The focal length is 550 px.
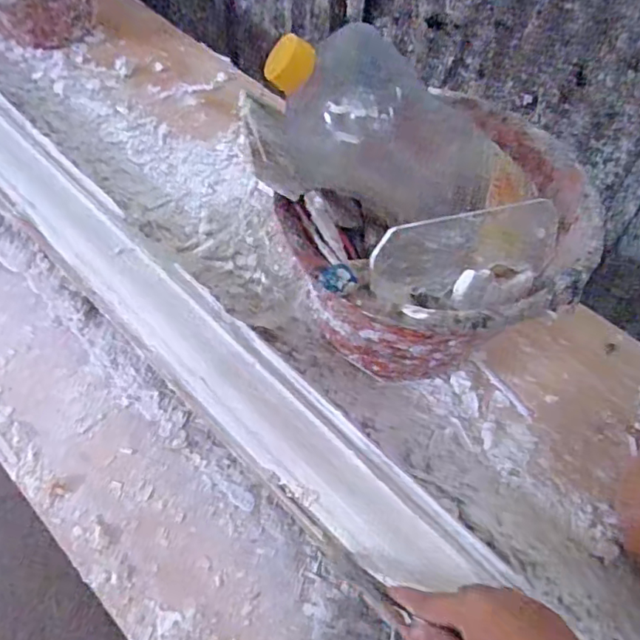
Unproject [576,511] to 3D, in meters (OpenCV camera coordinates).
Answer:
(0.253, 0.188, 0.543)

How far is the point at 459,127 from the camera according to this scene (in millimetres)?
466

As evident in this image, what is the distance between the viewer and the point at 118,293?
58.0 centimetres

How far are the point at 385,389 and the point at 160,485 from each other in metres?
0.25

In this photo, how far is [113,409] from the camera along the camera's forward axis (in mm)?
572

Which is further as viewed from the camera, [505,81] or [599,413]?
[505,81]

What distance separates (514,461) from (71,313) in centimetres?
51.3

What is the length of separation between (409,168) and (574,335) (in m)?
0.34

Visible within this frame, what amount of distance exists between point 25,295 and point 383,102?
47.7 cm

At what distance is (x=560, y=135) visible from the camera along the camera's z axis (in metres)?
1.03

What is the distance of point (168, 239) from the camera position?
0.67 m

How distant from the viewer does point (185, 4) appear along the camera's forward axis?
162.1cm

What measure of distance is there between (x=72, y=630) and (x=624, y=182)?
143.1 centimetres

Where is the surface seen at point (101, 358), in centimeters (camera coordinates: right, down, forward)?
(-23.9, 4.3, 60.3)

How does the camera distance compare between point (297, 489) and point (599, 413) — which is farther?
point (599, 413)

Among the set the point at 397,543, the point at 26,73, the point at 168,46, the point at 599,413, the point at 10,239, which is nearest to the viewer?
the point at 397,543

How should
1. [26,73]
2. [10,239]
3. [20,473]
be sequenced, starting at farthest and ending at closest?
1. [26,73]
2. [10,239]
3. [20,473]

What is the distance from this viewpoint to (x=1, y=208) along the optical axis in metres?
0.71

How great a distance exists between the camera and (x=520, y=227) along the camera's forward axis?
493mm

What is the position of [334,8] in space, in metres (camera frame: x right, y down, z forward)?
(0.032, -0.691, 1.221)

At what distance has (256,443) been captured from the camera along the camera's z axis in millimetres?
490

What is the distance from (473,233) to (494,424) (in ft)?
0.76

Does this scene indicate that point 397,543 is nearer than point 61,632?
Yes
